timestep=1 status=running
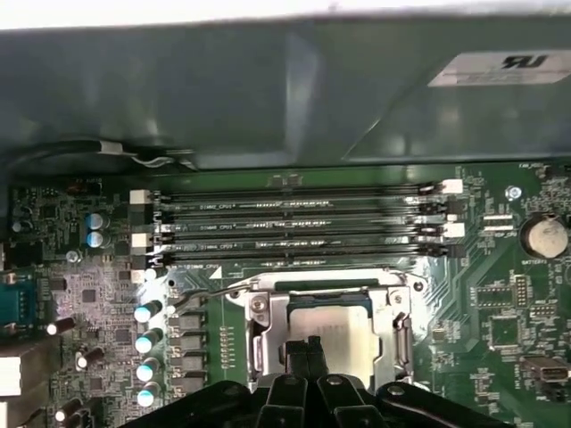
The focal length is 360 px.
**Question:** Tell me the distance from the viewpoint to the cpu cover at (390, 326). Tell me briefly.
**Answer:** Approximately 17.5 cm.

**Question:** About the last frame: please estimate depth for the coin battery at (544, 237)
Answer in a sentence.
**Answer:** The depth is 17.7 cm.

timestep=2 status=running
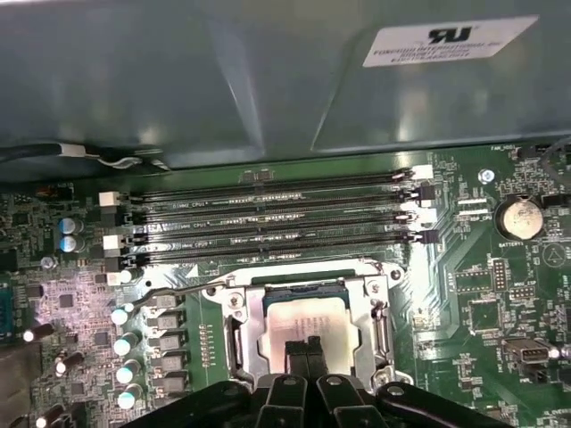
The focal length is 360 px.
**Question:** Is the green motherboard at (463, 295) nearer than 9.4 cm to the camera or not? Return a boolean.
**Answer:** False

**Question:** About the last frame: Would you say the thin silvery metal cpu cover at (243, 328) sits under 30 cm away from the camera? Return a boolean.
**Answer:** True

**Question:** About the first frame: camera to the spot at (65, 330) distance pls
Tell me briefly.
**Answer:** About 17.5 cm from the camera.

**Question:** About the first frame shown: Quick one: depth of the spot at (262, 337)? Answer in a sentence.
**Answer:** Its depth is about 17.2 cm.

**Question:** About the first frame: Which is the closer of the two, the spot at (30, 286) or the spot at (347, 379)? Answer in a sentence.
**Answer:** That would be the spot at (347, 379).

